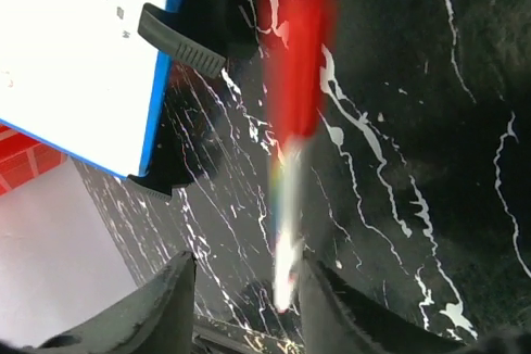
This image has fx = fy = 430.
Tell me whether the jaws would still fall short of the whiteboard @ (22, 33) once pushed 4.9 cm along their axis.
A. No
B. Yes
B
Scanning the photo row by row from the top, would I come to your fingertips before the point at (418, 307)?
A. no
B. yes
B
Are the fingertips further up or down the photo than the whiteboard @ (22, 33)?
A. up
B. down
B
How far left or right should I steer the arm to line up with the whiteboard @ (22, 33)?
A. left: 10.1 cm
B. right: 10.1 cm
A
